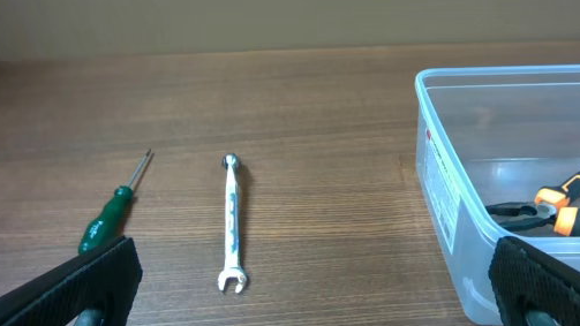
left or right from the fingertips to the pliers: right
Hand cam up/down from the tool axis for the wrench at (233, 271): down
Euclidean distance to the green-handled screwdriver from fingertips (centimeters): 27.1
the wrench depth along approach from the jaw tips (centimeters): 12.4
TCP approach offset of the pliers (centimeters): 14.7
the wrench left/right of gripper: left
